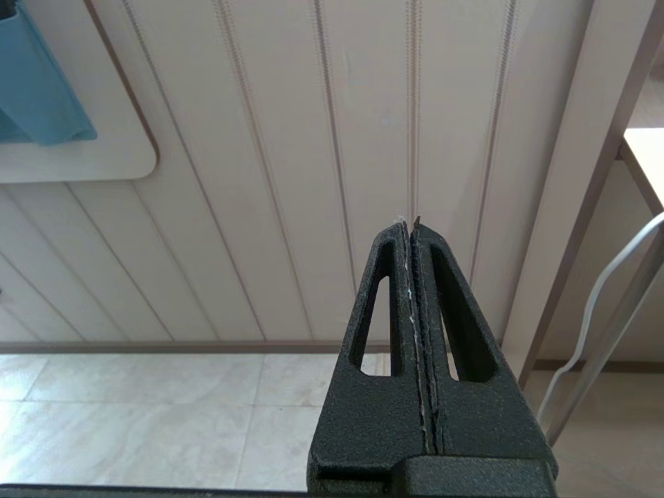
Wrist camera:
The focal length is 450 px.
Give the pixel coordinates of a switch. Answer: can't see any switch
I want to know how far the panelled wall near (271,173) is from the camera. In cm, please. No need to be exact. Say it as you would aloud. Answer: seventy centimetres
depth check: pixel (59,74) vs pixel (116,407), which is farther Answer: pixel (116,407)
